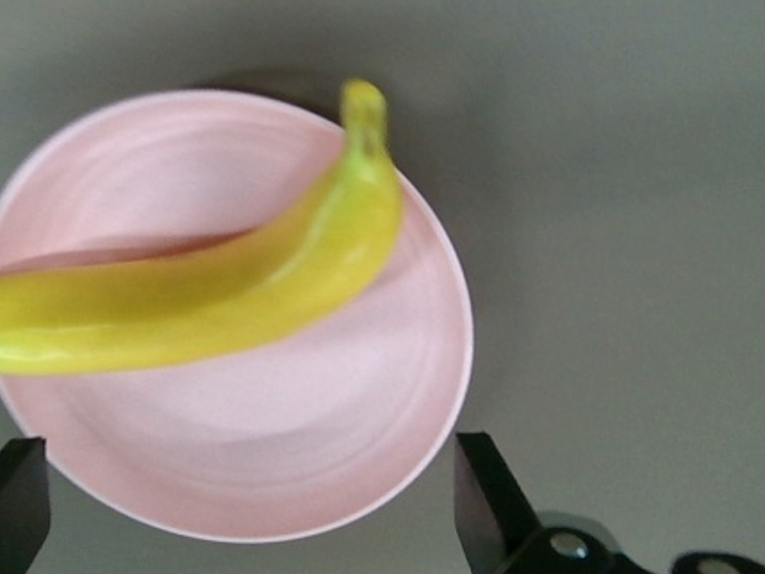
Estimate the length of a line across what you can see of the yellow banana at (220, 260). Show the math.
Actual span ≈ 16.5 cm
Edge pixels: (7, 373), (395, 168)
Apparent span = √((395 − 7)² + (373 − 168)²) = 439 px
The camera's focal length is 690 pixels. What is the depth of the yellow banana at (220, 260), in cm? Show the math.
Distance from the camera = focal length × actual span ÷ apparent span = 690 × 16.5 ÷ 439 = 25.9 cm
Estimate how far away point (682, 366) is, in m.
0.29
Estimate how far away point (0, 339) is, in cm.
25.4
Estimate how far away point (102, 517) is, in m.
0.35
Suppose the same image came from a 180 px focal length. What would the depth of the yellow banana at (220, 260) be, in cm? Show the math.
Distance from the camera = focal length × actual span ÷ apparent span = 180 × 16.5 ÷ 439 = 6.8 cm
